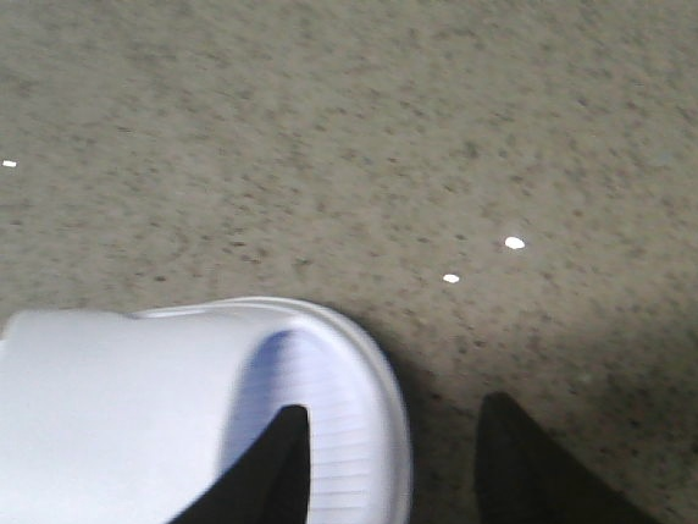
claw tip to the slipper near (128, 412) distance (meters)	0.093
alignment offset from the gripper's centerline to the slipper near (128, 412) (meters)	0.075 to the left / 0.024 down
